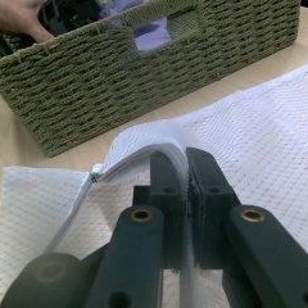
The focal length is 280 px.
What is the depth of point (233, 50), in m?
0.353
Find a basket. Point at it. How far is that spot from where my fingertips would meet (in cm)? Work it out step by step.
Where the fingertips would meet: pixel (176, 169), depth: about 11.2 cm
Basket: pixel (140, 82), depth: about 32.8 cm
Ahead = object depth - fingertip depth = 32.8 - 11.2 = 21.6 cm
Right of the fingertips: about -2.6 cm
Down from the fingertips: about -9.0 cm
Total distance = sqrt(ahead^2 + right^2 + down^2) = sqrt(21.6^2 + (-2.6)^2 + (-9.0)^2) = 23.5 cm
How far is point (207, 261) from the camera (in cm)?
8.0
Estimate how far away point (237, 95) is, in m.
0.329
